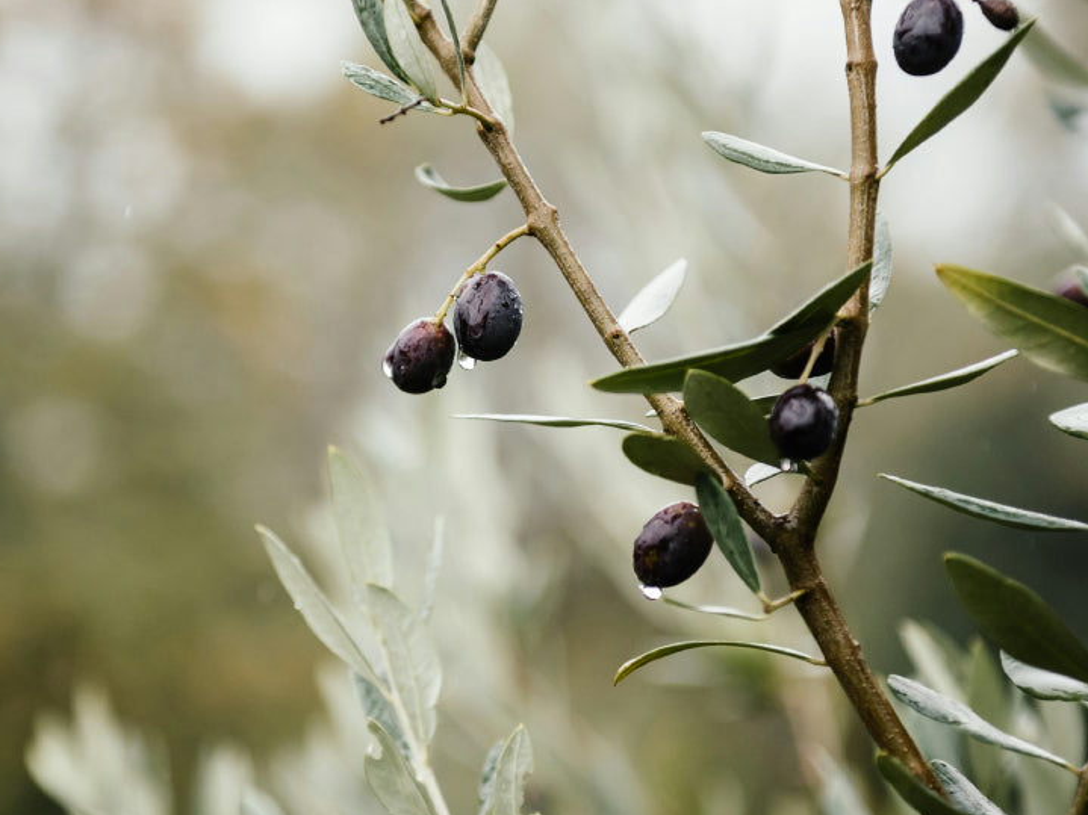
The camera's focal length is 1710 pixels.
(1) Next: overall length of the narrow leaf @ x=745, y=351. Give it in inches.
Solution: 2.1 in
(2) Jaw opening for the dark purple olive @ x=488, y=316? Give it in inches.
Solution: 0.6 in
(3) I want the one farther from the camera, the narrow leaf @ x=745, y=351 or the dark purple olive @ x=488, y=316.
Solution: the dark purple olive
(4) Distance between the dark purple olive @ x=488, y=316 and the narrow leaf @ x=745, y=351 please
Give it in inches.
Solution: 3.4 in
